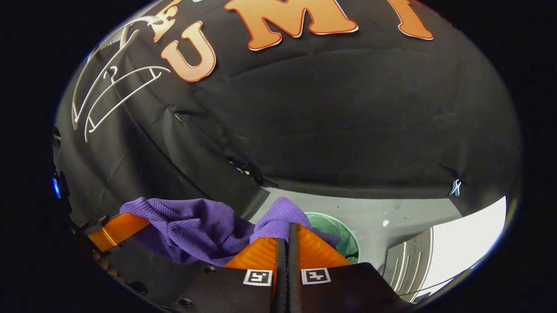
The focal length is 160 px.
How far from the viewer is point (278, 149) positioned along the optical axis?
804 millimetres

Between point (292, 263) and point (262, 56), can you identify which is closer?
point (292, 263)

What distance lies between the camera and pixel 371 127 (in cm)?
54.3

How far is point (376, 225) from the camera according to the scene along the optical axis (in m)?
0.71

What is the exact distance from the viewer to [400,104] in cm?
42.4

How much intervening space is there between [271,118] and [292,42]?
1.185 ft

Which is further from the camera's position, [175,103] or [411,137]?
[175,103]

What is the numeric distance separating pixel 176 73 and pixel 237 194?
87.4 centimetres

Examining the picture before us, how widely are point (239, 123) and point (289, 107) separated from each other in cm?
27.3

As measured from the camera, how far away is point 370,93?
1.443ft

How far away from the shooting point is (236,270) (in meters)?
0.06

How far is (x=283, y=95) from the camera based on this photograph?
547mm

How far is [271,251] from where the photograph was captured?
9.3 centimetres

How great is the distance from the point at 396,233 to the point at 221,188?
3.603ft

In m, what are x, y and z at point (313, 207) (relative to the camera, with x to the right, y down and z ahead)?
(0.222, 0.370, 0.950)

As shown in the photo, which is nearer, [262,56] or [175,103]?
[262,56]

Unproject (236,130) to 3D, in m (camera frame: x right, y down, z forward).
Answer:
(-0.216, -0.149, 0.778)

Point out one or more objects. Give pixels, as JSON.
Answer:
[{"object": "green laundry hamper", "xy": [345, 235]}]
